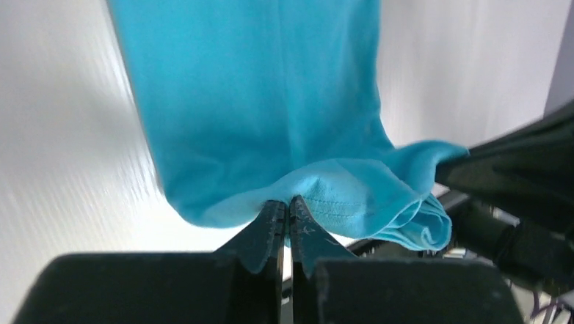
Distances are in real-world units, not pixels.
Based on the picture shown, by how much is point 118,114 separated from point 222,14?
0.292ft

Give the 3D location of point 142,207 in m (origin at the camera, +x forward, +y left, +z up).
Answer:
(0.208, 0.096, -0.030)

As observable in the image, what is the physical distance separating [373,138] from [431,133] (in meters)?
0.116

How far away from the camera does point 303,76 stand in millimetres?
243

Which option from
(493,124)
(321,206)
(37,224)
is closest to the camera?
(321,206)

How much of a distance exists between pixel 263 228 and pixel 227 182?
0.437 feet

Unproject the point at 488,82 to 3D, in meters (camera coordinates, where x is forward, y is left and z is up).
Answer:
(0.417, -0.271, 0.107)

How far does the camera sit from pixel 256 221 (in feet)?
0.344

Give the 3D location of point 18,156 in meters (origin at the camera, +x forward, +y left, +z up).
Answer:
(0.164, 0.141, 0.003)

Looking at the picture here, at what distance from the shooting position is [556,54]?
516mm

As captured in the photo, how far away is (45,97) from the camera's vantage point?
6.39 inches

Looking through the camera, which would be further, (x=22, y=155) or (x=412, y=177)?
(x=412, y=177)

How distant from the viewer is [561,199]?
0.600 feet

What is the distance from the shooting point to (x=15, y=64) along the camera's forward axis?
0.152 m

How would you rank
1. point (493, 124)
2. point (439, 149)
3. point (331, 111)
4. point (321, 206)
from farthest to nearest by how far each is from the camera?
point (493, 124) > point (331, 111) > point (439, 149) > point (321, 206)

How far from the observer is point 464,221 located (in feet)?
1.484

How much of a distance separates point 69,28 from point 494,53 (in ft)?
1.506

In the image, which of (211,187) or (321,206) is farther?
(211,187)

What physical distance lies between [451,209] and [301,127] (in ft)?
1.019

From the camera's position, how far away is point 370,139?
0.300 meters

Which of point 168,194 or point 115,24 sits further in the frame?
point 168,194

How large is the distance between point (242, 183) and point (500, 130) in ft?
1.463

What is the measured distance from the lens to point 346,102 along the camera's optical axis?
27.8cm
